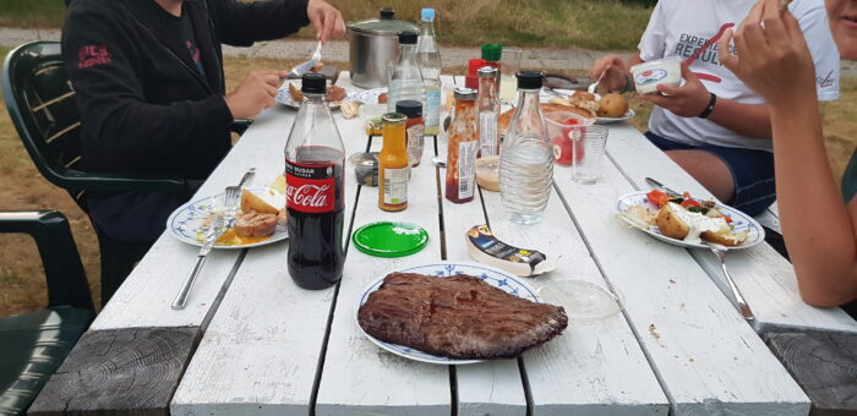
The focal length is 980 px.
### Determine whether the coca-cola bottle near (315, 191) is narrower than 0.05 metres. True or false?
False.

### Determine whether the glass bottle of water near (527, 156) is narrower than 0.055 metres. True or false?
False.

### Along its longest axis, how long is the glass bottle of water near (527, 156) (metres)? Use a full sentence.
The object referred to as the glass bottle of water near (527, 156) is roughly 0.24 metres long.

